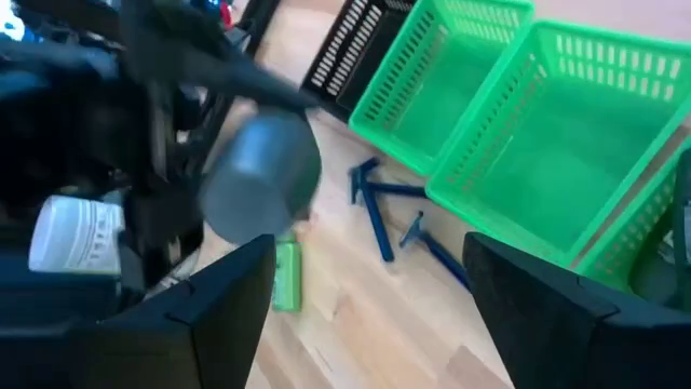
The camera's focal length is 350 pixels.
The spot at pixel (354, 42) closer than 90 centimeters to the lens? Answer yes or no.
yes
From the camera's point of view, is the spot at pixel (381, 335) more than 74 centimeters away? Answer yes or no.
no
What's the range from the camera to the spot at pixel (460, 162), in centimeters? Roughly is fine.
28 centimeters
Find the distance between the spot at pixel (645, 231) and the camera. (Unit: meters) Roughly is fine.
0.21 meters
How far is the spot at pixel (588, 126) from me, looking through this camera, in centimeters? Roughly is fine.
26 centimeters
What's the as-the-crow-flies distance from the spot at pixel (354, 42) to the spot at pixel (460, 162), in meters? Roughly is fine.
0.23 meters
